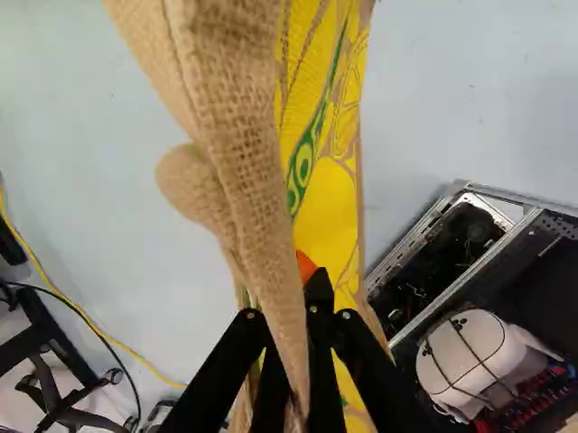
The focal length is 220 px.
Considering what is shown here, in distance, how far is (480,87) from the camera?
55.5 cm

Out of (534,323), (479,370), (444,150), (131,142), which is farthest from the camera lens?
(131,142)

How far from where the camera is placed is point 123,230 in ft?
2.56

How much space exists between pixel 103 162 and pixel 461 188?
3.541ft

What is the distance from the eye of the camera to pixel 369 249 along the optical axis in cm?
72.5

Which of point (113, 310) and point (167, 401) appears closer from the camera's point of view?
point (113, 310)

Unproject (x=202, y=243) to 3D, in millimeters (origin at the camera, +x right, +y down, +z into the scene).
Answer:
(-336, 61, 765)

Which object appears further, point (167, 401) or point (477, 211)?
point (167, 401)

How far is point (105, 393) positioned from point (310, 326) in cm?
165.3

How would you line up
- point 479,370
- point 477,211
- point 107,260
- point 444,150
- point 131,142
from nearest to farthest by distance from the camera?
point 479,370 → point 477,211 → point 444,150 → point 131,142 → point 107,260

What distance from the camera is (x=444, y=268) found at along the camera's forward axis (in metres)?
0.58

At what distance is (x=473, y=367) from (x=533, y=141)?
656 mm

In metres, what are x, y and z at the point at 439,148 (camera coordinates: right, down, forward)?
(0.400, -0.219, 0.610)

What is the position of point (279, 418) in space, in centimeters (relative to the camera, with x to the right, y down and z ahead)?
(-0.7, 7.3, 8.1)

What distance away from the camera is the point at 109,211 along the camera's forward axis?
75.9 centimetres

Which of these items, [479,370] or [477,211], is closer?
[479,370]

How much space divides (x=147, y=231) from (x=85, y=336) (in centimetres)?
69.9

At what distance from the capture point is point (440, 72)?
0.55 metres

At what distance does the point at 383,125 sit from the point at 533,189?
1.573 feet

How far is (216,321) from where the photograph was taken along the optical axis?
0.87 meters

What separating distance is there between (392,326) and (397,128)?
0.57m

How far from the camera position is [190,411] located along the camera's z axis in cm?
8.1

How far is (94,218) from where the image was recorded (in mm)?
774
